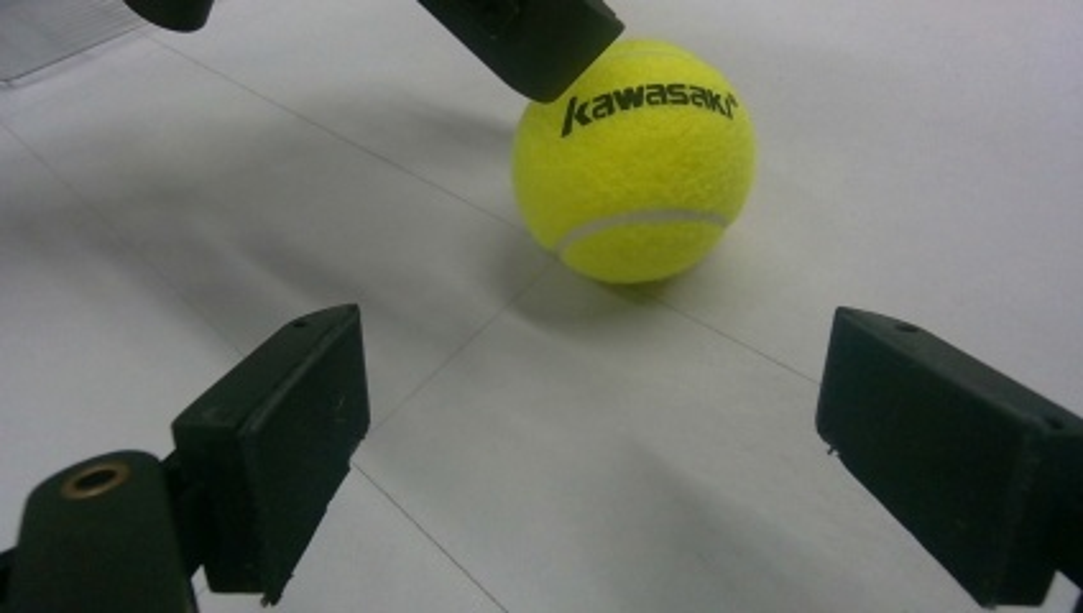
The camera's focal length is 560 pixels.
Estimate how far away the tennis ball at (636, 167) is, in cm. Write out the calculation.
Real size ≈ 6.1 cm
Opposite edges: (538, 237), (738, 95)
Apparent size = √((738 - 538)² + (237 - 95)²) = 245 px
Distance from the camera = focal length × real size / apparent size = 560 × 6.1 / 245 = 13.9 cm
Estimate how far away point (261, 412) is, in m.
0.065
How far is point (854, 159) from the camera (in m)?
0.204
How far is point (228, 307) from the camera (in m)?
0.186
